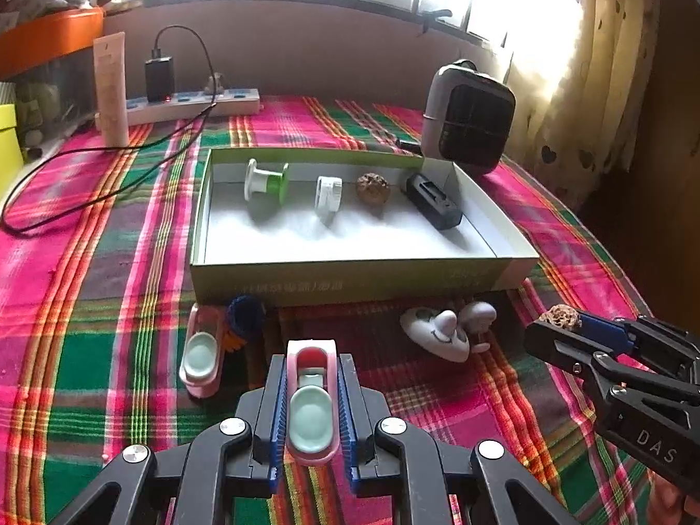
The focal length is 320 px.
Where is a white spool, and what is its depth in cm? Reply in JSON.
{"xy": [329, 192], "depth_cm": 23.7}
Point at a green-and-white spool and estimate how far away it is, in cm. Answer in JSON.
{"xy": [265, 180], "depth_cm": 23.7}
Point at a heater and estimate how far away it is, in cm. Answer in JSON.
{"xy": [469, 117], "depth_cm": 30.9}
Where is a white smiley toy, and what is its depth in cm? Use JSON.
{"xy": [436, 335], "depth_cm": 15.8}
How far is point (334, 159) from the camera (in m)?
0.27
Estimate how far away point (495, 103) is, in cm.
29.3
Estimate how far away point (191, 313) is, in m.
0.15
